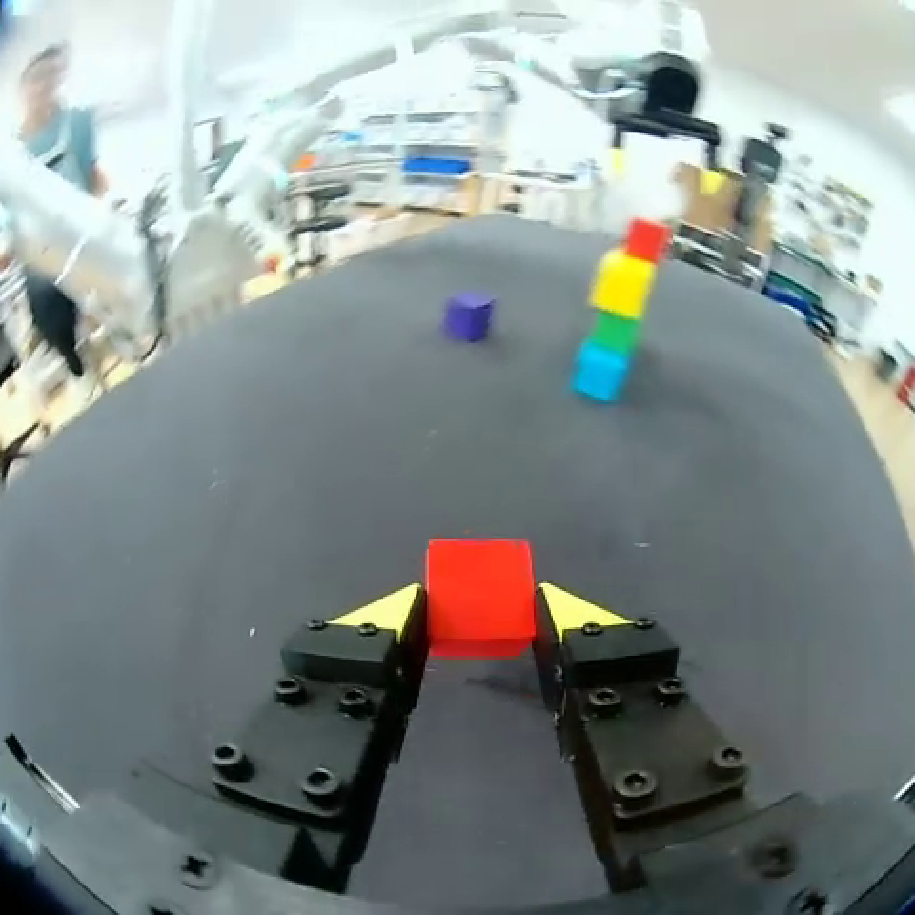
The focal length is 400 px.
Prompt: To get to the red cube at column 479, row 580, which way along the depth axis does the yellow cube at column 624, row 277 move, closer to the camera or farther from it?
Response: closer

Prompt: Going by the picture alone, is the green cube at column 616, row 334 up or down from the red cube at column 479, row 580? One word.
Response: up

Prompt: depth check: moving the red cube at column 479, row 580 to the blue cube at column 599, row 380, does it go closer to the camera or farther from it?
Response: farther

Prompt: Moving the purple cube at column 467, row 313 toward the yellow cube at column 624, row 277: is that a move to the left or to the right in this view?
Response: right

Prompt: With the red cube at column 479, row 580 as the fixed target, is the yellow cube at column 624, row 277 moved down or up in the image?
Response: down

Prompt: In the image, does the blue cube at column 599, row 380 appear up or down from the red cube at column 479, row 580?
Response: up

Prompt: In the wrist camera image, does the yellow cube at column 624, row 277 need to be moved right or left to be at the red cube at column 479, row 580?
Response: left

